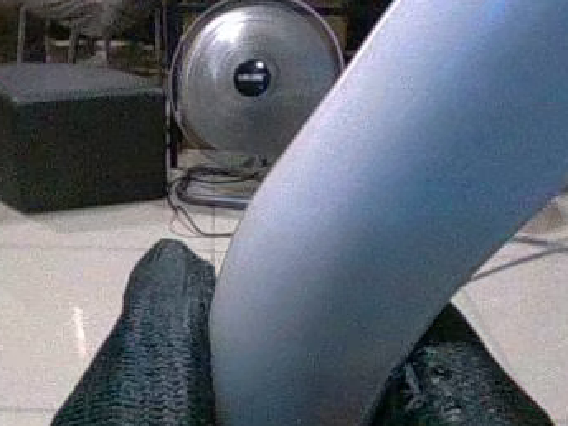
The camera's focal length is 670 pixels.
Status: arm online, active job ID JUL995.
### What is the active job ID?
The active job ID is JUL995.

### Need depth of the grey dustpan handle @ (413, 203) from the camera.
0.061 metres.

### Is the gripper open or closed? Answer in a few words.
Open, fingers apart

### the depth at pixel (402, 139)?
0.062 metres.

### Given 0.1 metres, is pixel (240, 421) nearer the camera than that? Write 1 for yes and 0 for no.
1

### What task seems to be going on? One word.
Grasping

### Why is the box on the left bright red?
The box on the left is not red; it is black.

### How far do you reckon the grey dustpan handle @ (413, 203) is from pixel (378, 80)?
0.012 metres.

